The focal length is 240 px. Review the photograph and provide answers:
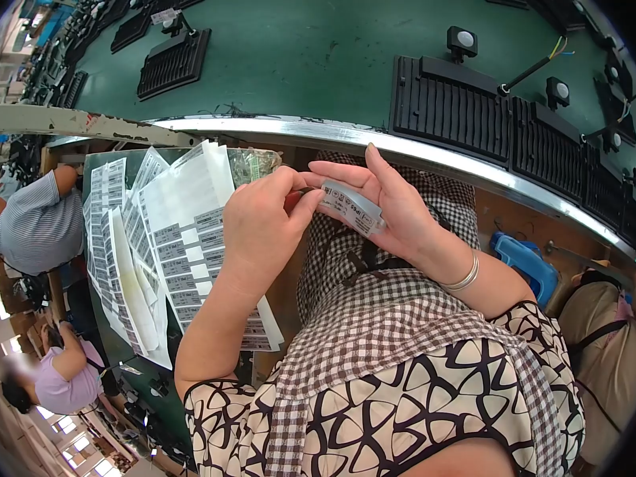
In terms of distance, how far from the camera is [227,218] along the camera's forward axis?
22.5 cm

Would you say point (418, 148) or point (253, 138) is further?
point (253, 138)

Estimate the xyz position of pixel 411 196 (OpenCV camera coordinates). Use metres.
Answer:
(0.088, -0.039, 0.216)

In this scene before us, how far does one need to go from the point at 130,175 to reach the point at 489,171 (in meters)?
0.607

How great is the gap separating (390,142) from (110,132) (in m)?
0.382

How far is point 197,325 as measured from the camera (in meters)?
0.245

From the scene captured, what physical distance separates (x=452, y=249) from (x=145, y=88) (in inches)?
23.90

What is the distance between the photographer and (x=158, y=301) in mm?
384

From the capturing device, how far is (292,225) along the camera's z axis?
224 millimetres

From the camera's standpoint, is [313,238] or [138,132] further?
[313,238]

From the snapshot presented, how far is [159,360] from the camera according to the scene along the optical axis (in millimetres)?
380

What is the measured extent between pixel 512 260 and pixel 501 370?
0.865 metres

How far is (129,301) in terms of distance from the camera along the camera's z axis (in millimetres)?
381

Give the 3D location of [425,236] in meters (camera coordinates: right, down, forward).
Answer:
(0.103, -0.002, 0.219)

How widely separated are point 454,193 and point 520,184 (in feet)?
0.853

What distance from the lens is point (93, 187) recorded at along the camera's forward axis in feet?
1.321

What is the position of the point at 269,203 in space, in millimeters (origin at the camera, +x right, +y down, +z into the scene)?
(-41, -30, 203)

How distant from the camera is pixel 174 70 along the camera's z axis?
0.321 m

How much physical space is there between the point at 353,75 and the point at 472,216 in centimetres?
41.0

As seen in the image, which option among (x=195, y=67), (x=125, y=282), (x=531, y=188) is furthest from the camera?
(x=125, y=282)

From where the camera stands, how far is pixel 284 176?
0.214m

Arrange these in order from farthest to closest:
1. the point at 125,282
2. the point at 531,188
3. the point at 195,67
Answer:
the point at 125,282
the point at 195,67
the point at 531,188
